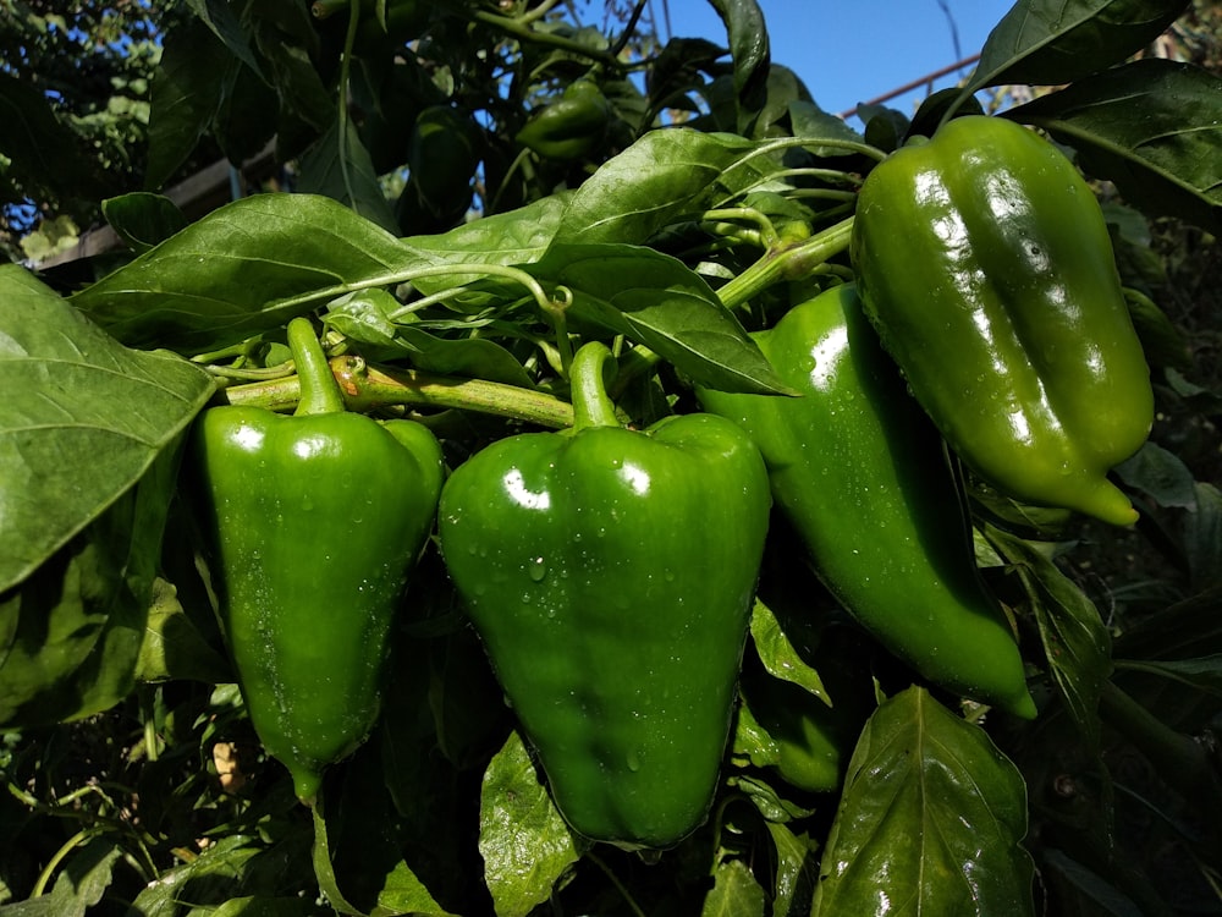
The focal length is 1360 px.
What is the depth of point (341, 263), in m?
0.358
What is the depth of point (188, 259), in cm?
33.7
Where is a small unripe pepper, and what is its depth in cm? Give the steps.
Position in the image: (614, 600)
Edges: (588, 344), (643, 846)
Apparent span = √((643 - 588)² + (846 - 344)²) = 505 px
Actual span ≈ 12.7 cm
Distance = focal length × actual span / apparent span = 1360 × 12.7 / 505 = 34.2 cm
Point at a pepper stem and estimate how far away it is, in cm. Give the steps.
Position in the image: (313, 372)
Edges: (297, 318), (325, 413)
Apparent span = √((325 - 297)² + (413 - 318)²) = 99 px
Actual span ≈ 2.6 cm
Distance = focal length × actual span / apparent span = 1360 × 2.6 / 99 = 35.7 cm
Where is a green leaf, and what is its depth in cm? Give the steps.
Position in the image: (243, 272)
Edges: (84, 311), (390, 235)
Apparent span = √((390 - 84)² + (311 - 235)²) = 315 px
Actual span ≈ 8.1 cm
Distance = focal length × actual span / apparent span = 1360 × 8.1 / 315 = 35.0 cm
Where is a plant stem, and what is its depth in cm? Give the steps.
Position in the image: (412, 393)
Edges: (224, 390), (571, 405)
Apparent span = √((571 - 224)² + (405 - 390)²) = 347 px
Actual span ≈ 9.5 cm
Distance = focal length × actual span / apparent span = 1360 × 9.5 / 347 = 37.2 cm
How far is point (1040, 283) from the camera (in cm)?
32.6
